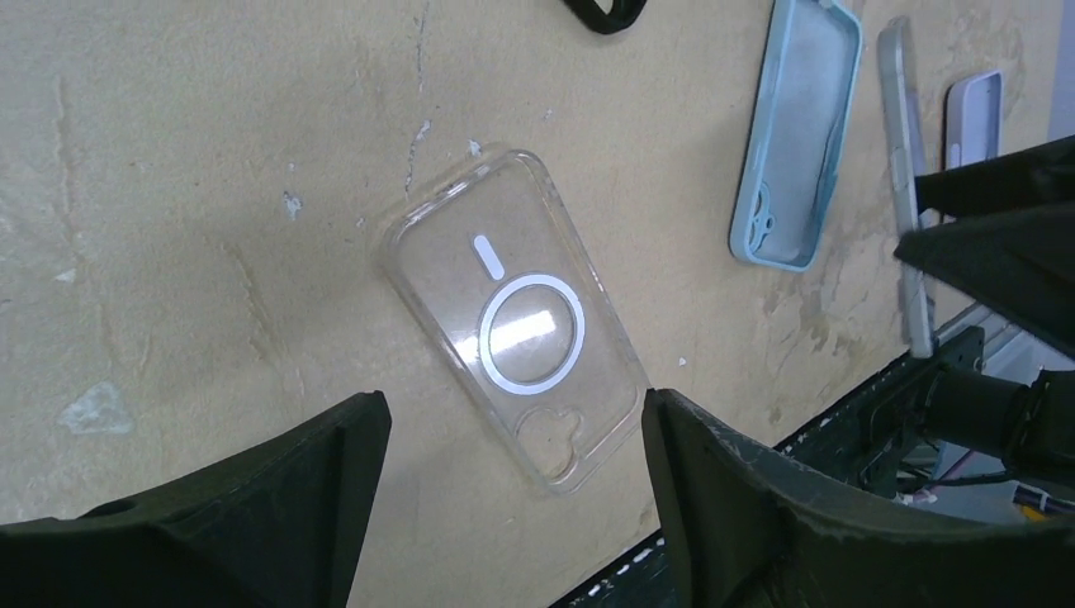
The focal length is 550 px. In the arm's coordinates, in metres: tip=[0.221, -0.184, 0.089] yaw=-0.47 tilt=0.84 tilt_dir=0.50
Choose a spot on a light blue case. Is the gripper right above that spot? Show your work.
Light blue case: pixel (815, 32)
Where the gripper would land: (416, 343)
Gap right in the picture ≈ 0.239 m
Gap up in the picture ≈ 0.155 m
Picture right, in the arm's axes = (cos(yaw), sin(yaw)) = (cos(-0.47), sin(-0.47)) = (0.892, -0.453)
Picture up, in the arm's axes = (-sin(yaw), cos(yaw)) = (0.453, 0.892)
Move = gap right * picture right + gap up * picture up = 0.239 * (0.892, -0.453) + 0.155 * (0.453, 0.892) = (0.283, 0.030) m
New position = tip + move = (0.221, -0.184) + (0.283, 0.030) = (0.504, -0.154) m
Length of the move = sqrt(0.283^2 + 0.030^2) = 0.285 m
Lined up (within 0.02 m)? 0.285 >= 0.02, so no
